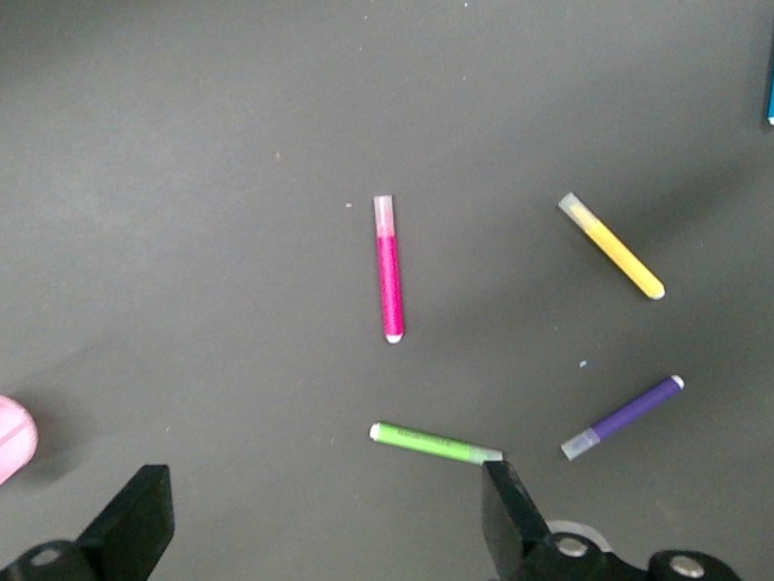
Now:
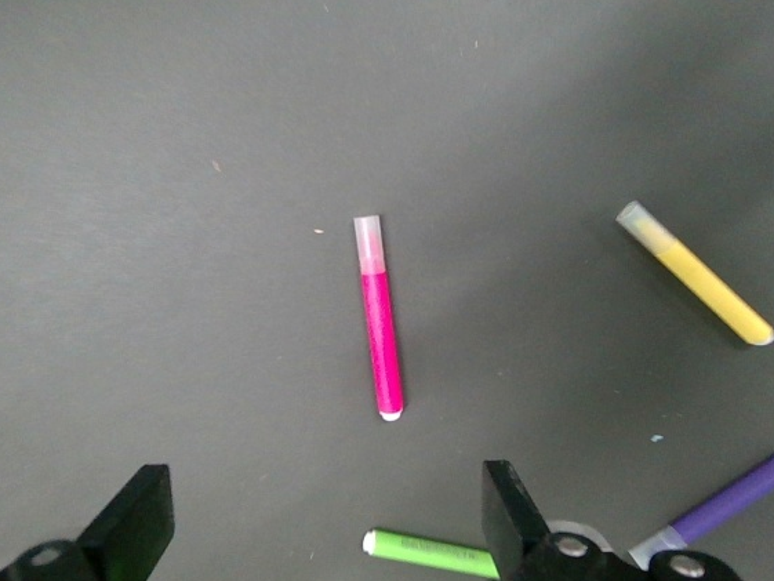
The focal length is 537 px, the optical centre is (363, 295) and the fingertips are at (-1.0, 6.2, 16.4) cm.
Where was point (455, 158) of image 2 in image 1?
[447, 157]
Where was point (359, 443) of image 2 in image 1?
[370, 358]
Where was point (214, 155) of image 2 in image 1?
[276, 148]
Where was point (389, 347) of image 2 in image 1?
[395, 290]
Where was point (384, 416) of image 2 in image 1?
[389, 339]
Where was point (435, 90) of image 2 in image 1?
[435, 109]
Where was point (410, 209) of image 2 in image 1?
[414, 192]
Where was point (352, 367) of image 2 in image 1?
[368, 302]
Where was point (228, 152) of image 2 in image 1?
[286, 146]
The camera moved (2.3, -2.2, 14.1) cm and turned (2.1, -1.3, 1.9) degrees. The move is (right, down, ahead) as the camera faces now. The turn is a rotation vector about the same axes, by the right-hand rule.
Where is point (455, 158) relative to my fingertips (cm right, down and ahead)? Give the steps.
Same point in image 1: (447, 157)
Lens distortion: small
Corrected for the turn = (447, 157) rotated by (-2.1, 1.3, -1.9) degrees = (454, 174)
Parallax in y = 174 - 158 = 16 px
Pixels from centre = 174 - 295 = -121 px
Depth = (focal length * move down - pixels from centre * move ahead) / parallax = (537 * (-2.2) - (-121) * 14.1) / 16 = (-1181.4 - (-1706.1)) / 16 = 524.7 / 16 = 32.8 cm
Right of the camera = (x - centre x) * depth / focal length = (455 - 363) * 32.8 / 537 = 5.6 cm
Down from the camera = (y - centre y) * depth / focal length = (158 - 295) * 32.8 / 537 = -8.4 cm
From the fingertips = (right, down, depth) - fingertips = (5.6, -8.4, 32.8) - (-1.0, 6.2, 16.4) = (6.6, -14.6, 16.4) cm
If I closed now, would that point be between the fingertips? no
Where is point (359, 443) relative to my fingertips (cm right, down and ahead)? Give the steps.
Same point in image 1: (370, 358)
Lens distortion: small
Corrected for the turn = (370, 358) rotated by (-2.1, 1.3, -1.9) degrees = (385, 378)
Parallax in y = 378 - 443 = -65 px
Pixels from centre = 378 - 295 = 83 px
Depth = (focal length * move down - pixels from centre * move ahead) / parallax = (537 * (-2.2) - 83 * 14.1) / (-65) = (-1181.4 - 1170.3) / (-65) = -2351.7 / (-65) = 36.2 cm
Right of the camera = (x - centre x) * depth / focal length = (359 - 363) * 36.2 / 537 = -0.3 cm
Down from the camera = (y - centre y) * depth / focal length = (443 - 295) * 36.2 / 537 = 10.0 cm
From the fingertips = (right, down, depth) - fingertips = (-0.3, 10.0, 36.2) - (-1.0, 6.2, 16.4) = (0.7, 3.8, 19.8) cm
If I closed now, would that point be between the fingertips? no
